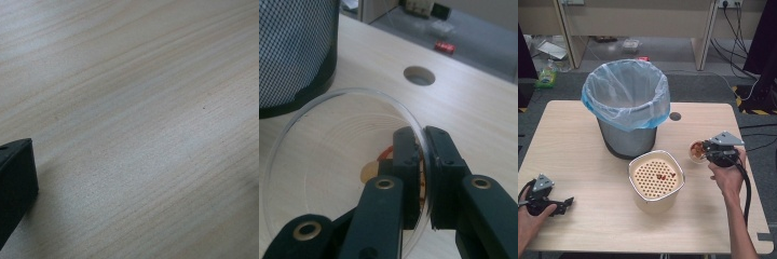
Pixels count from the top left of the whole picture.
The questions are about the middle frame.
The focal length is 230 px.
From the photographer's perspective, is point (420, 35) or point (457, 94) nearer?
point (457, 94)

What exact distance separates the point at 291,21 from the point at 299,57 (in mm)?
38

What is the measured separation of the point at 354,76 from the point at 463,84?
0.162m

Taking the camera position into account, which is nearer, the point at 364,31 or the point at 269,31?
the point at 269,31

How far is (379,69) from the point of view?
0.344 m

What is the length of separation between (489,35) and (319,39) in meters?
2.063

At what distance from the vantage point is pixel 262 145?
23.6cm

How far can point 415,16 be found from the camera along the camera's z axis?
195.8 cm

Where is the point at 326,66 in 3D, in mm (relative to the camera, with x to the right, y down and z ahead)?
(-74, -76, 285)

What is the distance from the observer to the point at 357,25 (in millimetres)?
421

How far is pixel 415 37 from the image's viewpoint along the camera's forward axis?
5.707 ft

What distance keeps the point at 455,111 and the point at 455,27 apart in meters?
1.894

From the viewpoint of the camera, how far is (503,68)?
1636 mm

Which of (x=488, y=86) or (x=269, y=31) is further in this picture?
(x=488, y=86)

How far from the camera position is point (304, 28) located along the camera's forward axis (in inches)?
8.68

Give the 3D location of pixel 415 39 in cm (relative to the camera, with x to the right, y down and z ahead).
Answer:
(20.5, -66.3, 171.6)

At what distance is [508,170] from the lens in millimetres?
257
